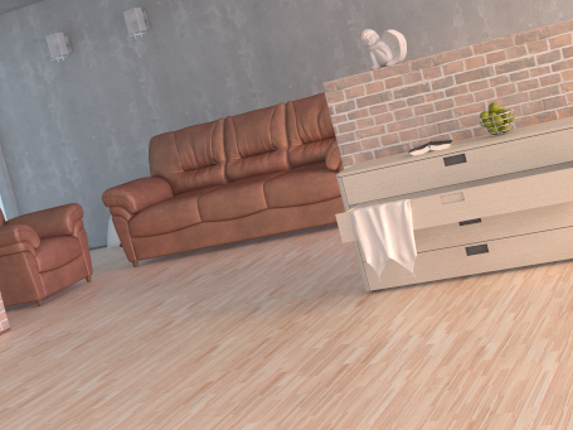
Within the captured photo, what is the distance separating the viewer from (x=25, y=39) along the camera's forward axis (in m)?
10.7

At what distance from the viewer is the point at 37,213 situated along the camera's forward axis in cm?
863

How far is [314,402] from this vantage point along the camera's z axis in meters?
3.96

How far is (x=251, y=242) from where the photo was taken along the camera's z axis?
28.0 feet

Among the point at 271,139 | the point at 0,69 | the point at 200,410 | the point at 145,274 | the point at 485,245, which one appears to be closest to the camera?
the point at 200,410

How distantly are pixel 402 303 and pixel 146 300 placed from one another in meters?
2.32

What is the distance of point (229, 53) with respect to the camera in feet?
32.8

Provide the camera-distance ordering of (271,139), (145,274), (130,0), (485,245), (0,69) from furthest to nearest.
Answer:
(0,69) > (130,0) > (271,139) > (145,274) > (485,245)

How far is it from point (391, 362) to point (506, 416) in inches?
36.1

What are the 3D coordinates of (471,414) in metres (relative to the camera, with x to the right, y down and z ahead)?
(0.55, 0.60, 3.45)

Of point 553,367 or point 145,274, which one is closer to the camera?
point 553,367

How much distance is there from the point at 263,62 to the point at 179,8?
95cm

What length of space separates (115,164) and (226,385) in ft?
21.1

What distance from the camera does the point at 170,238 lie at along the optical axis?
860cm

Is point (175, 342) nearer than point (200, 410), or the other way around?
point (200, 410)

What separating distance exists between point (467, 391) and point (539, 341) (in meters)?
0.50

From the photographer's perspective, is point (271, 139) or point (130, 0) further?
point (130, 0)

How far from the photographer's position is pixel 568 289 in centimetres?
470

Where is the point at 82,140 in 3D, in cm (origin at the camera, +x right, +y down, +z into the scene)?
(-198, -72, 1073)

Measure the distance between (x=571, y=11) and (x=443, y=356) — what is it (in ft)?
18.0

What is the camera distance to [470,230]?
531 centimetres

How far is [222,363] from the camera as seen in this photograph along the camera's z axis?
486 cm

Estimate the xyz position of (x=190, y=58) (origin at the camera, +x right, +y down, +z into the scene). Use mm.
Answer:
(-876, -1430, 10151)
